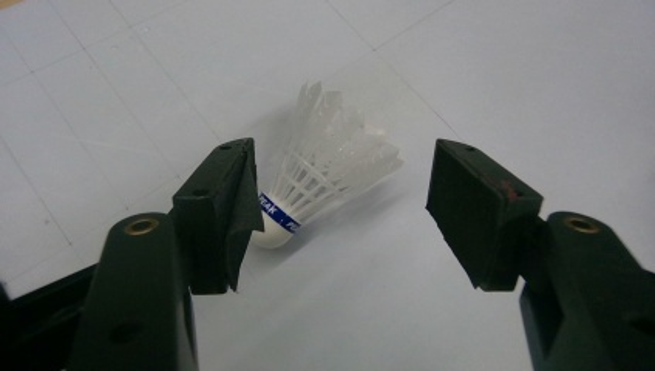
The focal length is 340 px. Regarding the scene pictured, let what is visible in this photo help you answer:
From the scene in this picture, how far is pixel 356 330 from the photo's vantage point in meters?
0.169

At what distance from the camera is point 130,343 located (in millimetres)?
49

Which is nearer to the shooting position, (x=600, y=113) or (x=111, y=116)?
(x=111, y=116)

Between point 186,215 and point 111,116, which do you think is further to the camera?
point 111,116

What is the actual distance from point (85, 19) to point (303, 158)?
17.6 centimetres

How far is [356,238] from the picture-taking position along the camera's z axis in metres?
0.184

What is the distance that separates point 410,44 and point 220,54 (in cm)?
12.9

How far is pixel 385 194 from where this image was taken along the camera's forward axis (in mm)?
195

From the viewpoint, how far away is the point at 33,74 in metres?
0.191

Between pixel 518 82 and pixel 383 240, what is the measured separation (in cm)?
15.4

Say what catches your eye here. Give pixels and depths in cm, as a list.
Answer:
- shuttlecock (325, 173): 15.3 cm

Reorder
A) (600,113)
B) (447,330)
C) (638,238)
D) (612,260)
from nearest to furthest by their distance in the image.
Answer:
(612,260) → (447,330) → (638,238) → (600,113)

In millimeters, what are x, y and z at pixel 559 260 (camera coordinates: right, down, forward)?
(46, 15, 66)

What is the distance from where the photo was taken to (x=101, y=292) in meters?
0.057

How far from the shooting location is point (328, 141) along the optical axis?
0.149 meters

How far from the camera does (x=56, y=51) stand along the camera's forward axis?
0.197 meters

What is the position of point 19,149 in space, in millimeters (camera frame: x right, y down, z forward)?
(-164, -20, 177)

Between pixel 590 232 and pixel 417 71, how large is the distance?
17.9cm
